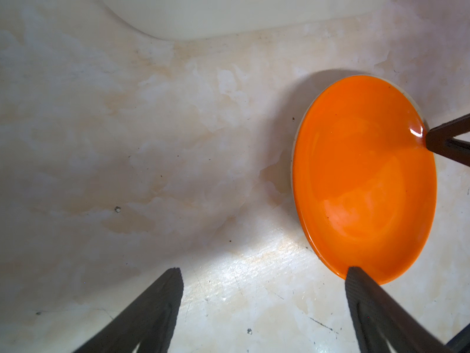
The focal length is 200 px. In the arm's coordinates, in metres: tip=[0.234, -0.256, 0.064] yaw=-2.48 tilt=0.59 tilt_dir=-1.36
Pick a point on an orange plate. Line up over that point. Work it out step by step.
Orange plate: pixel (365, 183)
Spot straight below the gripper: (238, 246)
Gap right in the image: about 0.113 m
Gap up in the image: about 0.044 m
Image right, in the arm's axes = (cos(yaw), sin(yaw)) = (cos(-2.48), sin(-2.48)) = (-0.789, -0.614)
Image up, in the arm's axes = (-sin(yaw), cos(yaw)) = (0.614, -0.789)
Move = gap right * image right + gap up * image up = 0.113 * (-0.789, -0.614) + 0.044 * (0.614, -0.789) = (-0.062, -0.104) m
Target = tip + move = (0.234, -0.256) + (-0.062, -0.104) = (0.172, -0.360) m
Distance to move = sqrt((-0.062)^2 + (-0.104)^2) = 0.121 m
Already lined up (within 0.02 m)? 0.121 >= 0.02, so no
